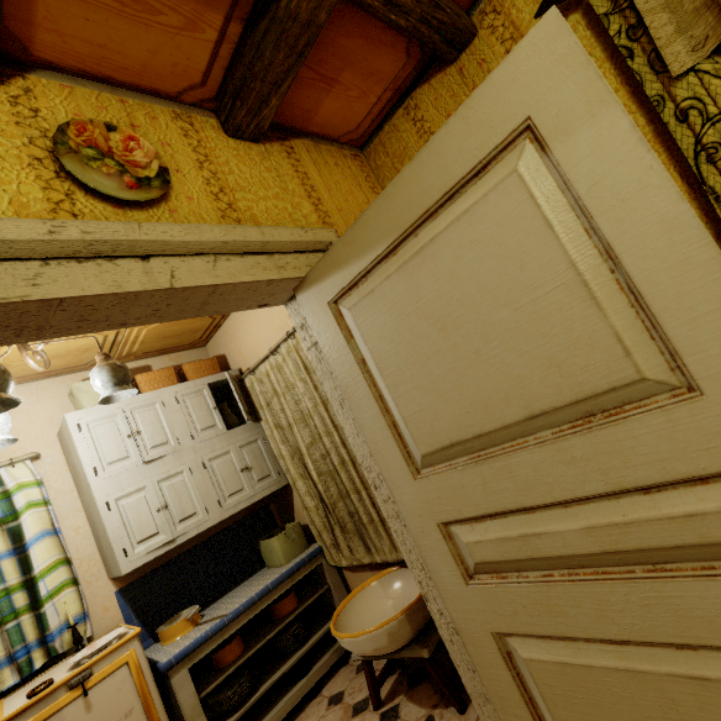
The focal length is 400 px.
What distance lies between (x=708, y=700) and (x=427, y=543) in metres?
0.74

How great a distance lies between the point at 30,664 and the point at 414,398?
297cm

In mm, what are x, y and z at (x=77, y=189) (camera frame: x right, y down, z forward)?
(-793, -481, 1126)

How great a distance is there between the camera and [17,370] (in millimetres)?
2846

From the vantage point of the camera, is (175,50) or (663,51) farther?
(175,50)

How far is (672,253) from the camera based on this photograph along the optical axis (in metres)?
0.74

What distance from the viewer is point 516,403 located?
40.6 inches

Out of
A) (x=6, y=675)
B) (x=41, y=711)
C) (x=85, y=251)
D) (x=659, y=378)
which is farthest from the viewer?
(x=6, y=675)

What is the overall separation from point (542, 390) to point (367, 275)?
651 mm

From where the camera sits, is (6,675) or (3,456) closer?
(6,675)

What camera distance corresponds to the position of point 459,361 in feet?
3.67

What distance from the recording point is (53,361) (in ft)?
9.66

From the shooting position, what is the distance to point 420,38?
61.8 inches

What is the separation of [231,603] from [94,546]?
3.47 ft

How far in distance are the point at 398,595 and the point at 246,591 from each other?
1156mm

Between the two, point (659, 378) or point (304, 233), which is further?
point (304, 233)

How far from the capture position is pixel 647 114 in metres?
1.36

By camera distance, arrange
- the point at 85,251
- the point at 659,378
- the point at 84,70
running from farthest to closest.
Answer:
the point at 84,70, the point at 85,251, the point at 659,378

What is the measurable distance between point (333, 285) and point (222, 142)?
769mm

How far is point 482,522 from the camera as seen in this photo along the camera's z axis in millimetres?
1215

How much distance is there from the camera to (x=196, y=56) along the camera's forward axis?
137 cm

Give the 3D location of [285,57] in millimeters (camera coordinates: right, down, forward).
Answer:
(-261, -1073, 1382)

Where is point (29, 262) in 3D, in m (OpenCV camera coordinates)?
(-0.77, -0.23, 0.95)
